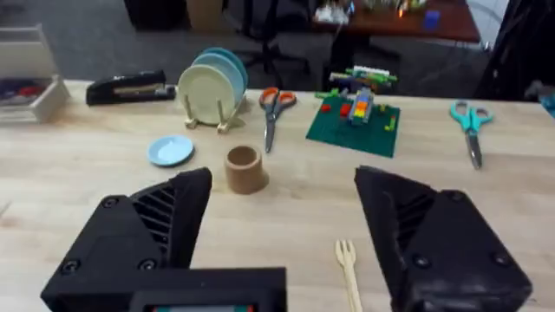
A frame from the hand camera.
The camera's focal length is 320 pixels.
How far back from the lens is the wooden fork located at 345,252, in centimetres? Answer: Roughly 42.1cm.
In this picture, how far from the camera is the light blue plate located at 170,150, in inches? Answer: Roughly 22.4in.
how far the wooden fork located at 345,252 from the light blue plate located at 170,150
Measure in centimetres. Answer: Roughly 34.8cm.
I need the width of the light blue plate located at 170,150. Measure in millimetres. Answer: Roughly 80mm.
